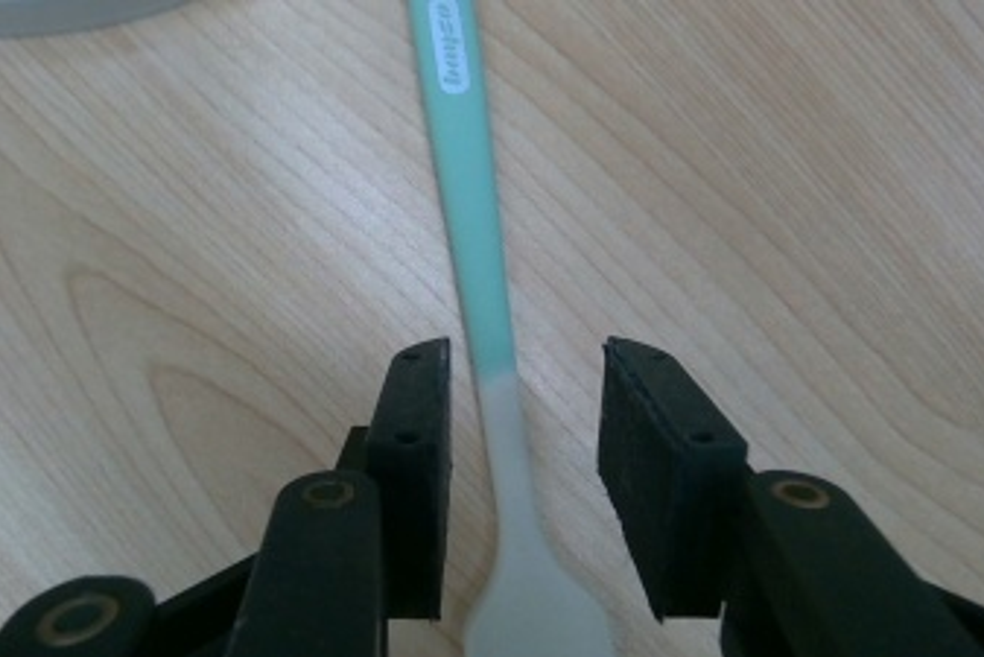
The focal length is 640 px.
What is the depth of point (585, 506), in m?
0.14
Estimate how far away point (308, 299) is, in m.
0.14
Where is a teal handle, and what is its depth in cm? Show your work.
Location: (448, 62)
Edges: (438, 190), (496, 181)
Apparent span = √((496 - 438)² + (190 - 181)²) = 59 px
Physical span ≈ 1.4 cm
Depth = focal length × physical span / apparent span = 640 × 1.4 / 59 = 15.2 cm
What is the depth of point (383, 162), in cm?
15.0
